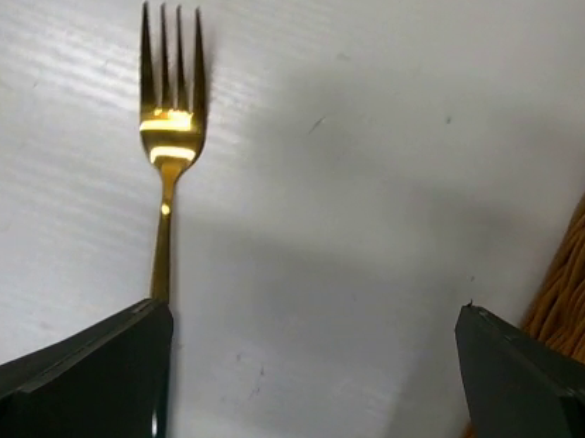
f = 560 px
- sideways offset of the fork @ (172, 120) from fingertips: 2.1 in left
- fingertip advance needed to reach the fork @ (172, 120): 3.3 in
